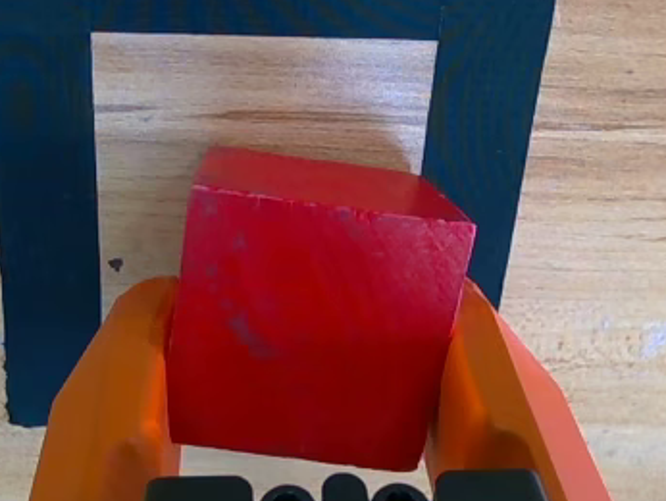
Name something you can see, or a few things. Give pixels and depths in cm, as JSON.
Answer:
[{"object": "red cube", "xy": [312, 309], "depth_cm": 10.6}]

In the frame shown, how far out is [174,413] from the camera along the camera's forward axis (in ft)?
0.36

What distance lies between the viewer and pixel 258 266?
0.10 metres

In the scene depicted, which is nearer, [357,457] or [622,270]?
[357,457]

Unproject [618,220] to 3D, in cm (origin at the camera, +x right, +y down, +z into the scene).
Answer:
(5.6, -0.6, 15.7)

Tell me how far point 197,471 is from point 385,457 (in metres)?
0.06

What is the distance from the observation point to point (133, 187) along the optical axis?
14.2cm

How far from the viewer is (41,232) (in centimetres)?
14.3

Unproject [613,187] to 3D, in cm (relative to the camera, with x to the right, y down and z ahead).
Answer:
(5.4, -1.2, 15.4)

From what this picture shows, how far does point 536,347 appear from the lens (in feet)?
0.54

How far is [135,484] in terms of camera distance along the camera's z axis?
0.09m

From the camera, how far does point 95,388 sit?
0.336 feet

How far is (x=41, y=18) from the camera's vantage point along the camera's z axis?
0.423ft

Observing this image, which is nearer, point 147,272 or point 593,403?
point 147,272

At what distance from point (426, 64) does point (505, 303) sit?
0.171ft

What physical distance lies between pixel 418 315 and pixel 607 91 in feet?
0.22

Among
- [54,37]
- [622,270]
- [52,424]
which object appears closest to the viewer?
[52,424]

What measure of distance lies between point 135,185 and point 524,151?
0.07 metres
